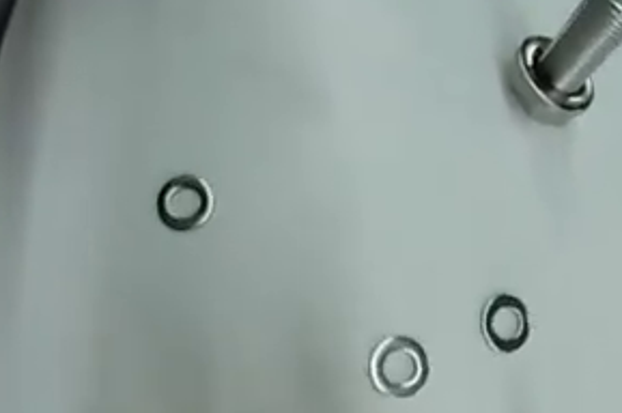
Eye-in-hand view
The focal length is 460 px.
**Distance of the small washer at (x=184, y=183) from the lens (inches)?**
6.0 in

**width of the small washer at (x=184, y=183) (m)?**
0.019 m

